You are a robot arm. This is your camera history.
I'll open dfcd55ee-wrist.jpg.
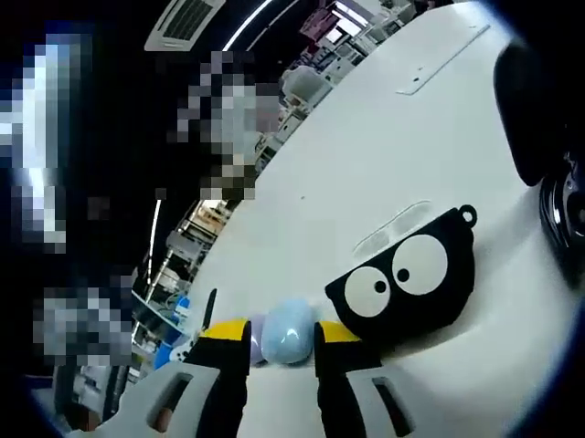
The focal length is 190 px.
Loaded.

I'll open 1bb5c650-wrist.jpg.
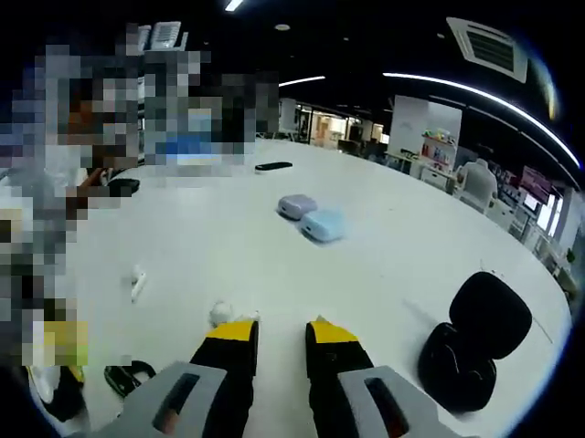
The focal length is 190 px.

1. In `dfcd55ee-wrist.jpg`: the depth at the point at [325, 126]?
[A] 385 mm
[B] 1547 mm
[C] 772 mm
[A]
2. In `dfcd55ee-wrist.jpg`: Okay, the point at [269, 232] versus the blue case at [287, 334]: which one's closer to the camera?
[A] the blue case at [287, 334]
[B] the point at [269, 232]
[A]
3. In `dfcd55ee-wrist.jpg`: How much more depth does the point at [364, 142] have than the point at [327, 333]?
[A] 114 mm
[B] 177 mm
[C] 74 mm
[A]
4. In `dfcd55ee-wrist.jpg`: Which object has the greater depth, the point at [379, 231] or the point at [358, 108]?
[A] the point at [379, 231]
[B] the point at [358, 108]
[B]
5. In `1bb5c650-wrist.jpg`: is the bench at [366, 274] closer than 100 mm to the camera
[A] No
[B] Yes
[A]
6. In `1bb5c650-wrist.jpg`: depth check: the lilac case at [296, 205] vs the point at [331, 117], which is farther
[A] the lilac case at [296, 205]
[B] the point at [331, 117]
[B]
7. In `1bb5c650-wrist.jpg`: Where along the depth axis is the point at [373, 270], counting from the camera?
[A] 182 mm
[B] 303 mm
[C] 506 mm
[A]
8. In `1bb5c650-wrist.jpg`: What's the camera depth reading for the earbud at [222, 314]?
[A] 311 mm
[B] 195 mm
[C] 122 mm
[C]
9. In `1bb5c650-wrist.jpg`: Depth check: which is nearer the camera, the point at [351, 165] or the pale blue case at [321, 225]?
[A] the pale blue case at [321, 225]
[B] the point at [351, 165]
[A]
